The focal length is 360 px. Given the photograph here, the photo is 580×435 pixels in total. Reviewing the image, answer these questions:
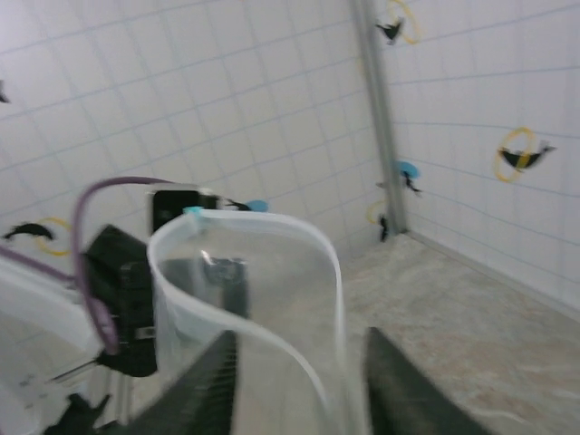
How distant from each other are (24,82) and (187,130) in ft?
0.909

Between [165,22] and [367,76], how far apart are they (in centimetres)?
44.1

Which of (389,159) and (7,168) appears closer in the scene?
(7,168)

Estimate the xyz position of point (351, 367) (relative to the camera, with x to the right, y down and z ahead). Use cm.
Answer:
(9.5, 24.7, 58.4)

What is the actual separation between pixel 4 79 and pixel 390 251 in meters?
0.835

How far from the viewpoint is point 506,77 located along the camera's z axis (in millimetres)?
546

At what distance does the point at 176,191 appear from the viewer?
0.285 m

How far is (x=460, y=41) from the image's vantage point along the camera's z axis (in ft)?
1.953

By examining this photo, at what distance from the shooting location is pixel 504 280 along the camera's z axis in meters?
0.679

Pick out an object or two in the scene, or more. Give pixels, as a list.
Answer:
- zipper [263, 221]

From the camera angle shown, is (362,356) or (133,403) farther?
(133,403)

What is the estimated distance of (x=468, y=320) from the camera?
60.5cm

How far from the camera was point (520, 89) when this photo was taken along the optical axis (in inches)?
20.95

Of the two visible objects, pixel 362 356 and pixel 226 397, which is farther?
pixel 362 356

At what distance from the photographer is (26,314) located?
1.156 feet

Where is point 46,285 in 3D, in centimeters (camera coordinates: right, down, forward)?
(-25.1, 6.9, 35.7)

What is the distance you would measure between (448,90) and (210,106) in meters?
0.464

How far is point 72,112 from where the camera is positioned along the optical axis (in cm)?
64.0
